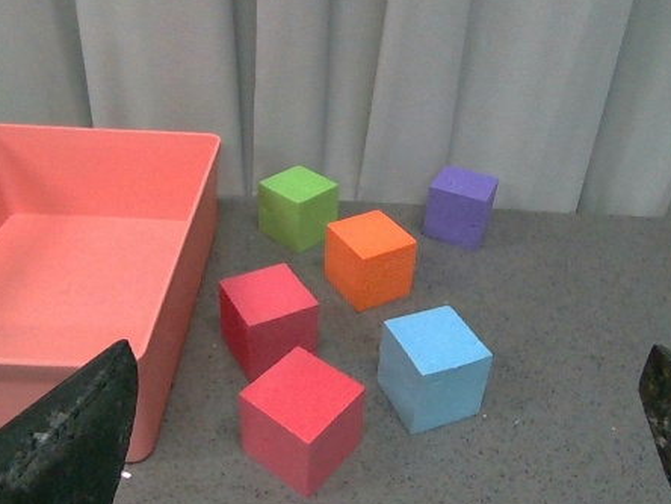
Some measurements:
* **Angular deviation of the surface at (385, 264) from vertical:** 0 deg
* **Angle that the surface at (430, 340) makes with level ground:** 1 deg
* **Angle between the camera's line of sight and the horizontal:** 33 deg
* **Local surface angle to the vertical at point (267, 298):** 89 deg
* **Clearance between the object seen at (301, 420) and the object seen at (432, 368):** 37 mm
